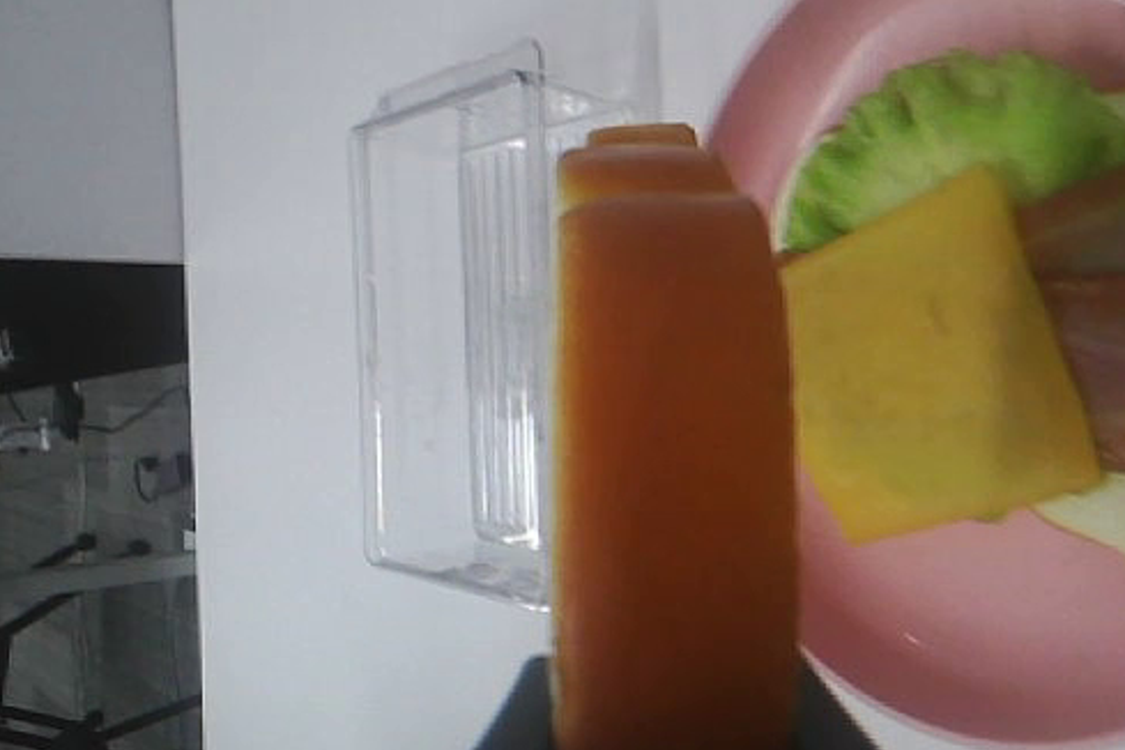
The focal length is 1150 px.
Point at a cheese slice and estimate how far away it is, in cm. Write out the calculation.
Position in the image: (939, 406)
Endpoints: (867, 227), (973, 516)
Apparent size = sqrt((973 - 867)^2 + (516 - 227)^2) = 308 px
Physical size ≈ 7.8 cm
Depth = focal length * physical size / apparent size = 1150 * 7.8 / 308 = 29.1 cm
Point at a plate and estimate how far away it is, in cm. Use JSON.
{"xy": [1004, 633], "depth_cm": 31.0}
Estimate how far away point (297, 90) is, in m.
0.62
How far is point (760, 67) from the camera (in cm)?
34.1
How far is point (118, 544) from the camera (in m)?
2.73
